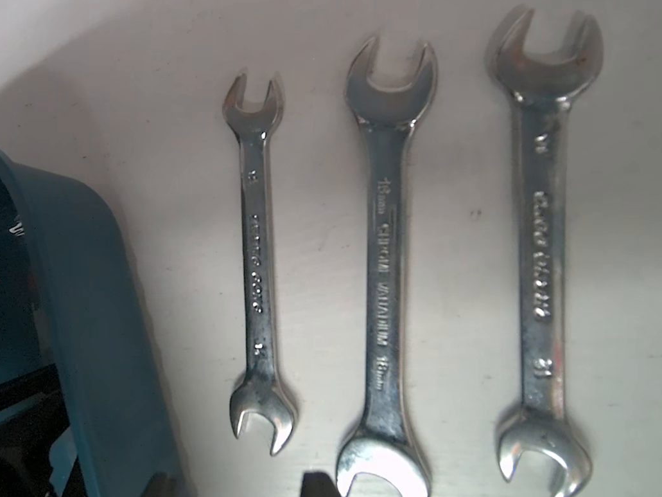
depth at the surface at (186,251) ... 192 mm
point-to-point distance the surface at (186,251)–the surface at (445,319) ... 111 mm
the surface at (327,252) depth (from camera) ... 181 mm
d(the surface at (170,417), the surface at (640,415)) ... 175 mm
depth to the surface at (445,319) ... 173 mm
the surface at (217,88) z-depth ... 188 mm
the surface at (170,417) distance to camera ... 194 mm
